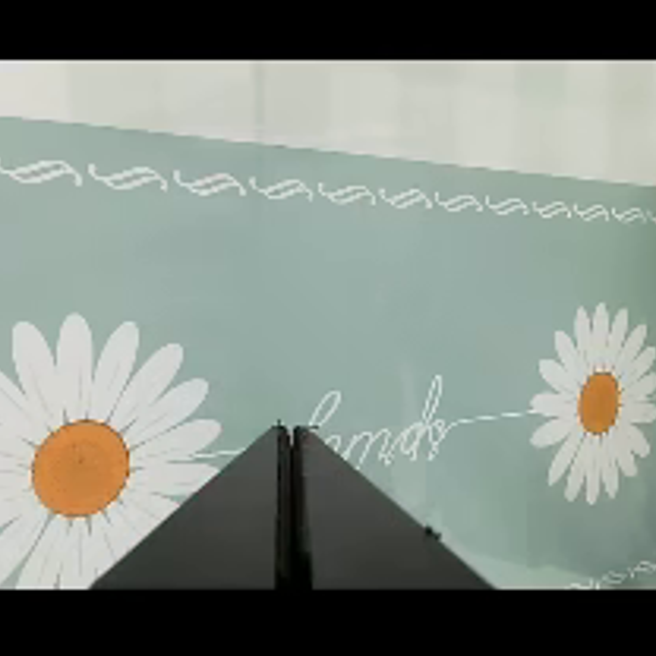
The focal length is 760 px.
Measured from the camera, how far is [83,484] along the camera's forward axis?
0.290 meters

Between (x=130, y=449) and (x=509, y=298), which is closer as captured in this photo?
(x=130, y=449)

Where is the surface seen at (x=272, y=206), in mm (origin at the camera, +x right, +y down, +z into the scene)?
(-24, -53, 332)

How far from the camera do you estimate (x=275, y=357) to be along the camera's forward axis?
1.101 ft

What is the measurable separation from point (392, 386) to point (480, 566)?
0.399ft

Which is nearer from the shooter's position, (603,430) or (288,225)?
(288,225)

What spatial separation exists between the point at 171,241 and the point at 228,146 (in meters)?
0.048

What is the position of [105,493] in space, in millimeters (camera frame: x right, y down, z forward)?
(-88, 65, 295)

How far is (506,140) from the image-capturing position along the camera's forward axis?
40.7cm

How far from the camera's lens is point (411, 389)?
380 mm

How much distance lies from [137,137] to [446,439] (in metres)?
0.214

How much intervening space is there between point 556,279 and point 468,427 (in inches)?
4.05

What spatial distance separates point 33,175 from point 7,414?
89 millimetres

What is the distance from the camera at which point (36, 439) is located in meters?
0.280

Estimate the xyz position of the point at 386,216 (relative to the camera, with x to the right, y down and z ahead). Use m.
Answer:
(0.028, -0.054, 0.366)

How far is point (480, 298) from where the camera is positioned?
15.88 inches

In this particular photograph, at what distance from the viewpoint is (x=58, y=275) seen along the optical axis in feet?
0.926

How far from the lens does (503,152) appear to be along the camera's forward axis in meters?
0.407

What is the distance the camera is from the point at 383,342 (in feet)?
1.208

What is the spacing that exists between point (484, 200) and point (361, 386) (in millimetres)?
122

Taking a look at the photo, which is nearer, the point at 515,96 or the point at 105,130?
the point at 105,130
